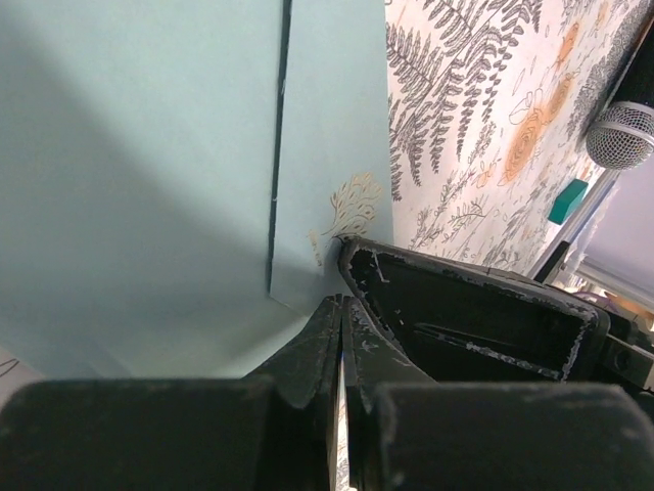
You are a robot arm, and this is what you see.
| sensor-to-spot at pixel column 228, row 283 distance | 119 mm |
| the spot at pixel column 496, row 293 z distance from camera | 144 mm |
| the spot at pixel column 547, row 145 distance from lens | 288 mm |
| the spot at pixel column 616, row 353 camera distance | 132 mm |
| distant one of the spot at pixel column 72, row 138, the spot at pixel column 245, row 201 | the spot at pixel column 245, row 201 |
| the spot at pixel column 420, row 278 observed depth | 144 mm |
